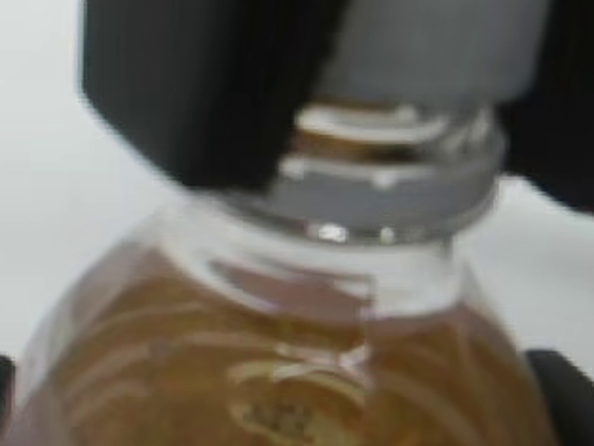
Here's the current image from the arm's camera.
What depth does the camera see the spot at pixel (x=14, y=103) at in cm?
~48.2 cm
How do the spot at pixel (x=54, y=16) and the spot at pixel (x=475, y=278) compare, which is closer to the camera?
The spot at pixel (x=475, y=278)
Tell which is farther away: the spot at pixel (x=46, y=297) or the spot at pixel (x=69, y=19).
The spot at pixel (x=69, y=19)
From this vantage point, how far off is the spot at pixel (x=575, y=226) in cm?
~43.9 cm
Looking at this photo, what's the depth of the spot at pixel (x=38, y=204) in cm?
~40.5 cm
